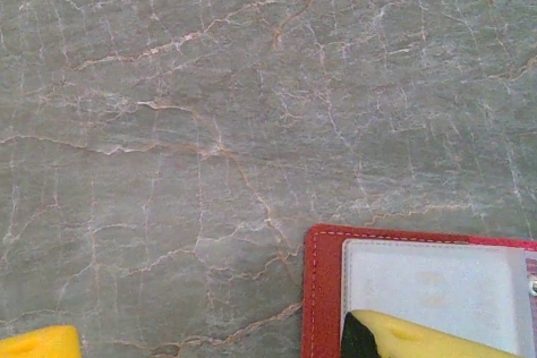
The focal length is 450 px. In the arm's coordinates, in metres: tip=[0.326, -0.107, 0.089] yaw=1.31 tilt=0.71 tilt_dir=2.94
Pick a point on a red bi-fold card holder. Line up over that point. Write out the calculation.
Red bi-fold card holder: pixel (497, 293)
Going straight down, the gripper lands at: (224, 314)
Gap right in the image ≈ 0.100 m
Gap up in the image ≈ 0.006 m
Image right, in the arm's axes = (cos(yaw), sin(yaw)) = (cos(1.31), sin(1.31)) = (0.258, 0.966)
Image up, in the arm's axes = (-sin(yaw), cos(yaw)) = (-0.966, 0.258)
Move = gap right × image right + gap up × image up = 0.100 × (0.258, 0.966) + 0.006 × (-0.966, 0.258) = (0.020, 0.098) m
Goal = tip + move = (0.326, -0.107) + (0.020, 0.098) = (0.346, -0.009) m
Length of the move = √(0.020² + 0.098²) = 0.100 m
Lined up before the move (within 0.02 m)? 0.100 ≥ 0.02, so no
